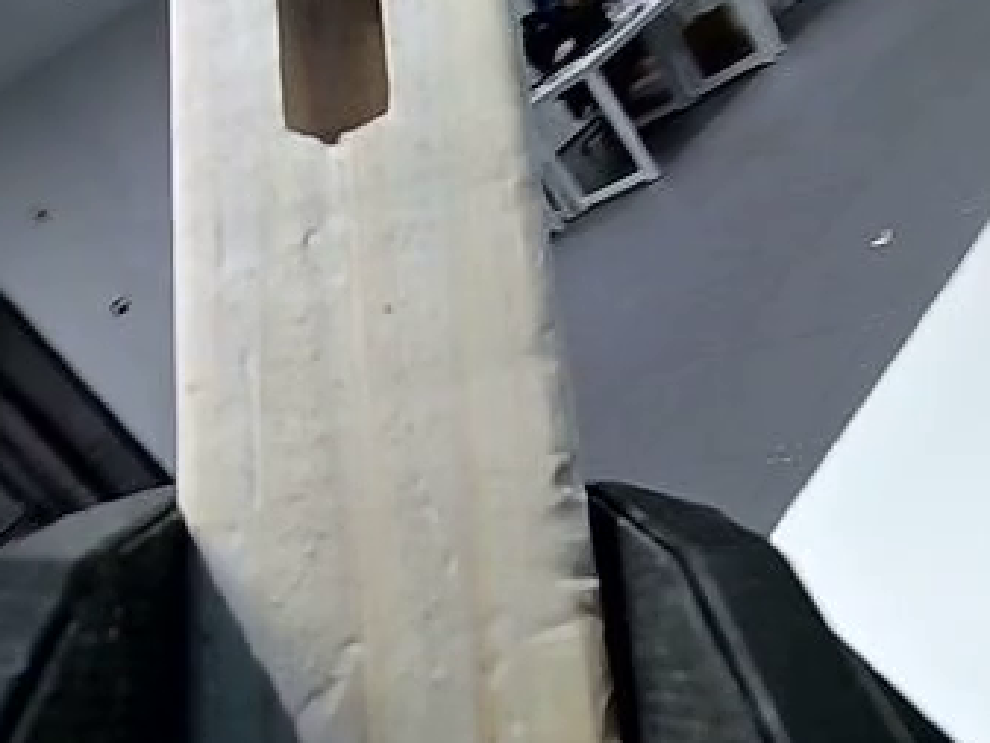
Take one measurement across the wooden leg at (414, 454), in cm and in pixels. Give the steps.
True size ≈ 3.8 cm
Edge pixels: (178, 458), (572, 453)
Size in pixels = sqrt((572 - 178)^2 + (458 - 453)^2) = 394 px
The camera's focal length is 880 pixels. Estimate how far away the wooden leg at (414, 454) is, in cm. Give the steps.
Depth = focal length * true size / size in pixels = 880 * 3.8 / 394 = 8.5 cm
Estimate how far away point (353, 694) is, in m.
0.078
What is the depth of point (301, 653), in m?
0.080
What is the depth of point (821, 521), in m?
0.611
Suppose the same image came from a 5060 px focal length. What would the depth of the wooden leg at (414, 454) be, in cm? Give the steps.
Depth = focal length * true size / size in pixels = 5060 * 3.8 / 394 = 48.8 cm
